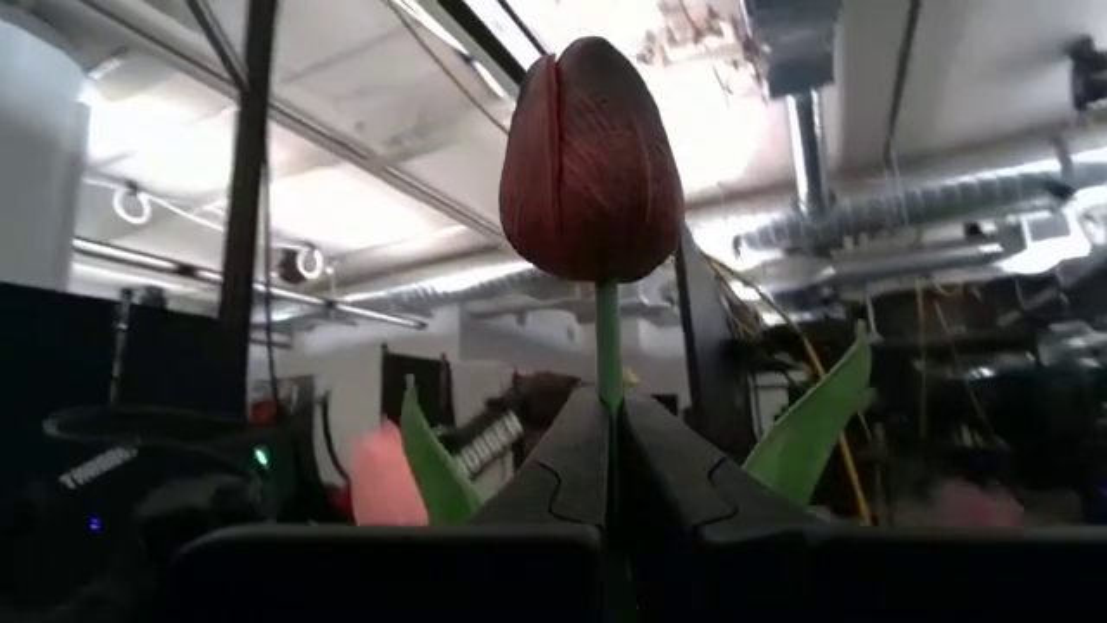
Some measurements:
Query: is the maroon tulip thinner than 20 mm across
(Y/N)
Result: N
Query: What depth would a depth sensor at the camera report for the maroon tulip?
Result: 101 mm
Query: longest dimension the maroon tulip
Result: 47 mm
